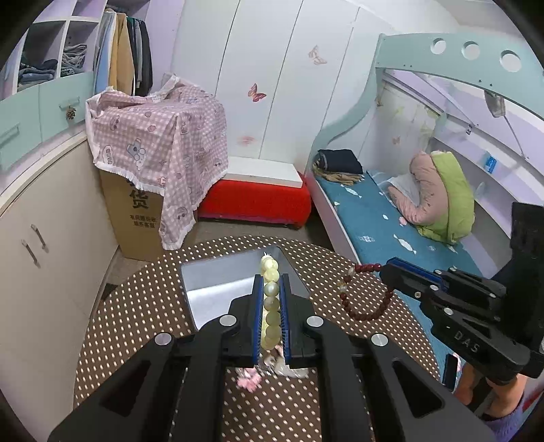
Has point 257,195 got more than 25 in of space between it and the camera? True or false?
True.
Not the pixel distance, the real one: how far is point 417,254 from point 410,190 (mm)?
I'd say 539 mm.
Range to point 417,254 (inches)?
Depth: 38.5 in.
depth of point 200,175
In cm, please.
Roughly 105.4 cm from the viewpoint.
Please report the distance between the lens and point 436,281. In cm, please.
I'd estimate 12.6 cm.
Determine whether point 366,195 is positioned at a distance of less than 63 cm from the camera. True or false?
False.
